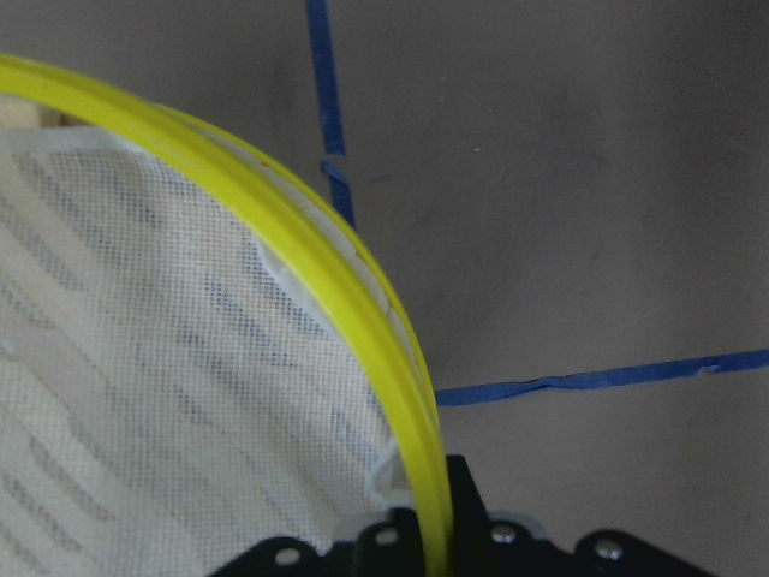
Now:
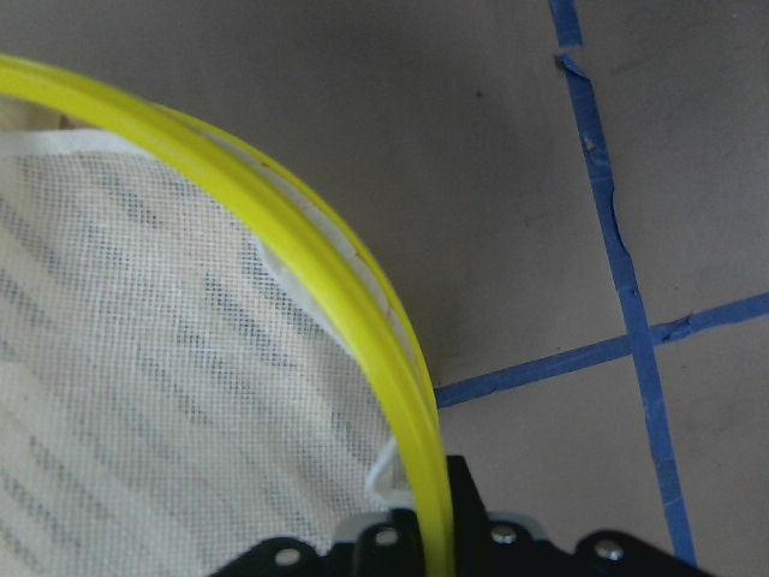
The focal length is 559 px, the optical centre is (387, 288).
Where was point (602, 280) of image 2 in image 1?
hidden
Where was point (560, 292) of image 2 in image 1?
hidden
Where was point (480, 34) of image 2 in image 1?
[258, 134]
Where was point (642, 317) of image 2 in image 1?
hidden
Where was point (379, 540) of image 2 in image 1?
on the gripper
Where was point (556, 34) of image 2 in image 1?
[323, 143]
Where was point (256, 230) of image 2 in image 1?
moved
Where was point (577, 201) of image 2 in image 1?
hidden
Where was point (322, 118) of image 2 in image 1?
hidden
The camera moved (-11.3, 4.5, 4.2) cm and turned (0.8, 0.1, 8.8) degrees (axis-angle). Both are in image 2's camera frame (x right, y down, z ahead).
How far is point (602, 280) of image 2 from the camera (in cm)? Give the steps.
In image 1: hidden, so can't triangulate
Depth ≈ 25.2 cm
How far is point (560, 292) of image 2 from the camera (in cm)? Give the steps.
In image 1: hidden, so can't triangulate
Depth ≈ 25.3 cm
